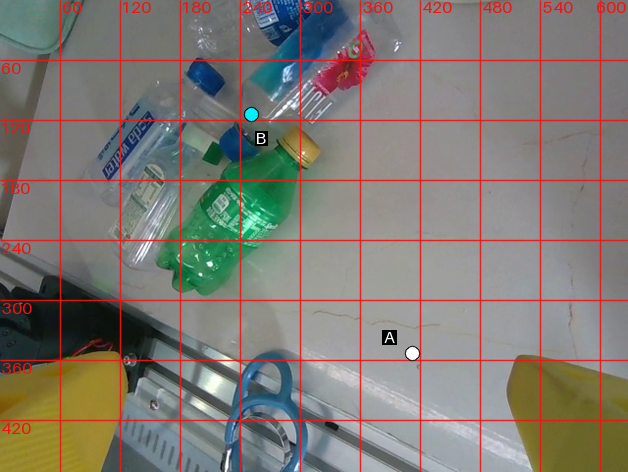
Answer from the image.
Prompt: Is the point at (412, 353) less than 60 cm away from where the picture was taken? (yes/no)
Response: yes

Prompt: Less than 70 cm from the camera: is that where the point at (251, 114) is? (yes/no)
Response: yes

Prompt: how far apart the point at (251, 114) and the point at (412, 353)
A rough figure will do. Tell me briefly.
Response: Straight line: 21 cm.

